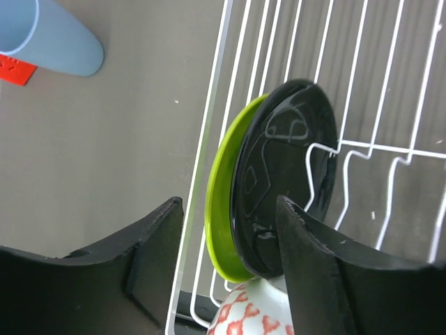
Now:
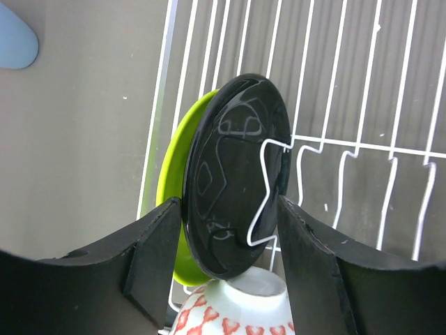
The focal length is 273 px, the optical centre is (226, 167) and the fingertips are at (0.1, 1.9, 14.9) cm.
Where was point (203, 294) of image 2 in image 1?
[244, 291]
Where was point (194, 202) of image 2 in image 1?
[241, 202]
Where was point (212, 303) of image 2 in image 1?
[253, 300]
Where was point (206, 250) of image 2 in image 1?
[250, 248]
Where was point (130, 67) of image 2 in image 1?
[184, 73]
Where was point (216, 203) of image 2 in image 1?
[260, 204]
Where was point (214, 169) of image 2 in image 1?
[259, 172]
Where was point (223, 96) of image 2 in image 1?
[273, 101]
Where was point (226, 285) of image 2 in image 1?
[267, 284]
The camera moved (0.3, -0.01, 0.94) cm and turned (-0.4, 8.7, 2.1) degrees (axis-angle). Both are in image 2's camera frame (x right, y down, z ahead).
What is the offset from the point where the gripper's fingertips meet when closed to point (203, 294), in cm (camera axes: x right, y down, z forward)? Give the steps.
Match in image 1: (244, 291)
Lens distortion: small
Without the rotation = (244, 291) rotated by (0.4, -8.7, -2.1) degrees = (207, 289)
Shift in y = 289 - 294 = -5 px, too small to triangulate
Depth: about 20.0 cm
Right of the camera = (x - centre x) * depth / focal length = (203 - 226) * 20.0 / 273 = -1.7 cm
Down from the camera = (y - centre y) * depth / focal length = (294 - 167) * 20.0 / 273 = 9.3 cm
Offset = (right, down, depth) - fingertips = (-1.7, 9.3, 20.0) - (0.1, 1.9, 14.9) = (-1.8, 7.4, 5.1) cm
Is that point where the fingertips would close? no
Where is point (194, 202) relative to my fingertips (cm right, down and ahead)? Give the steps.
Match in image 1: (241, 202)
Lens distortion: small
Without the rotation = (241, 202) rotated by (0.4, -8.7, -2.1) degrees = (201, 200)
Shift in x = 201 - 194 = 7 px, too small to triangulate
Depth: about 15.6 cm
Right of the camera = (x - centre x) * depth / focal length = (194 - 226) * 15.6 / 273 = -1.8 cm
Down from the camera = (y - centre y) * depth / focal length = (202 - 167) * 15.6 / 273 = 2.0 cm
Offset = (right, down, depth) - fingertips = (-1.8, 2.0, 15.6) - (0.1, 1.9, 14.9) = (-1.9, 0.1, 0.7) cm
Is that point where the fingertips would close? yes
